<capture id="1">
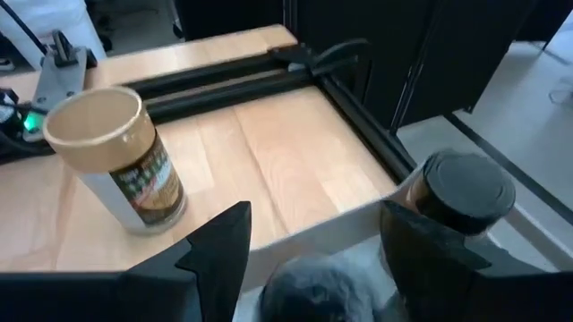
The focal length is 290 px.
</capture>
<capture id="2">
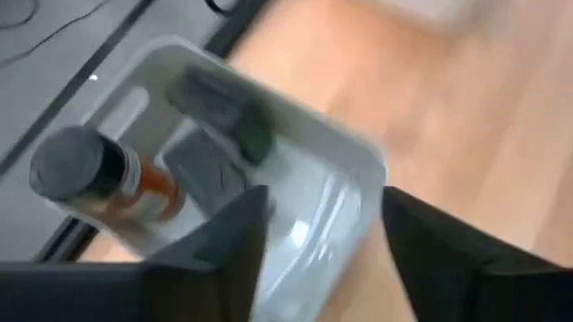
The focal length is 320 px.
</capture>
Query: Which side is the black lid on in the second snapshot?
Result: left
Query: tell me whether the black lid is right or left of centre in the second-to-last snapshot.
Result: right
